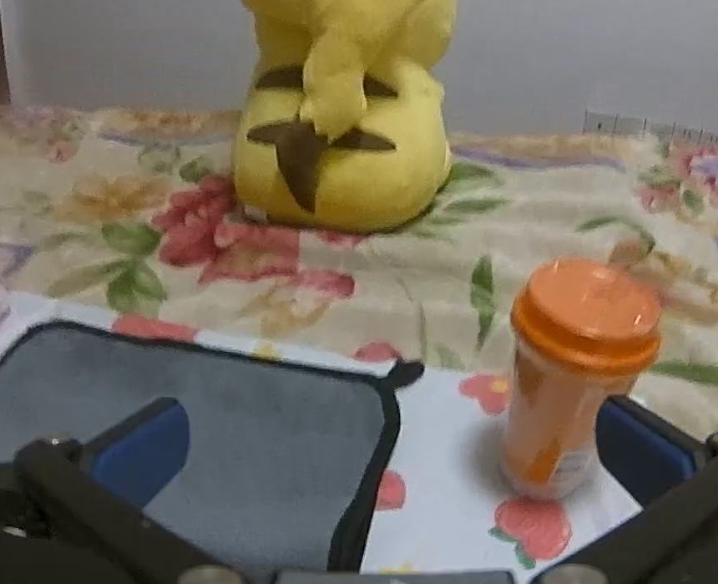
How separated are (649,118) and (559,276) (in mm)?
1431

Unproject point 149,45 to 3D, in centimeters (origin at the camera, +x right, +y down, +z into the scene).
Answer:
(-61.6, -70.3, 162.0)

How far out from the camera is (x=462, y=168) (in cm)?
78.8

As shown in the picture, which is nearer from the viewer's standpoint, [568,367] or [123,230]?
[568,367]

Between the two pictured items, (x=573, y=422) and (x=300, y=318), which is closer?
(x=573, y=422)

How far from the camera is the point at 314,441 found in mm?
378

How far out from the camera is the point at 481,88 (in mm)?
1540

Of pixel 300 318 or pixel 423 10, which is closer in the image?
pixel 300 318

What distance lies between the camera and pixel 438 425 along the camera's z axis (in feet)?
1.33

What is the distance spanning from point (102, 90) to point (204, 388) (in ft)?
5.34

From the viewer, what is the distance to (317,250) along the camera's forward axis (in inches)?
24.30

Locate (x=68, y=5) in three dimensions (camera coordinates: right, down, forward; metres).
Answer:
(-0.896, -0.849, 1.581)

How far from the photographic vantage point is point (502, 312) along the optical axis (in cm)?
53.9

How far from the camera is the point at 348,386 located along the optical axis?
0.42m

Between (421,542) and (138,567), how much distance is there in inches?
11.60

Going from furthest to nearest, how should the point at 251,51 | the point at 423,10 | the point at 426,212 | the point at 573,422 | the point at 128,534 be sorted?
1. the point at 251,51
2. the point at 426,212
3. the point at 423,10
4. the point at 573,422
5. the point at 128,534

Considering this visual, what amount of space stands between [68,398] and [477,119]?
55.63 inches

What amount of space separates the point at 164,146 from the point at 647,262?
0.66 meters

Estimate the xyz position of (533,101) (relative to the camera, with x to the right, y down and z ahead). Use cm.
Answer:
(46.0, -50.2, 153.3)

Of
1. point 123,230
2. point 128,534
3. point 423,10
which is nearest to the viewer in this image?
point 128,534

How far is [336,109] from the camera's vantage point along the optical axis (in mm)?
561

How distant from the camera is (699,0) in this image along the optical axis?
1280 millimetres

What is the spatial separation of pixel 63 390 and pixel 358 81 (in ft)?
1.22
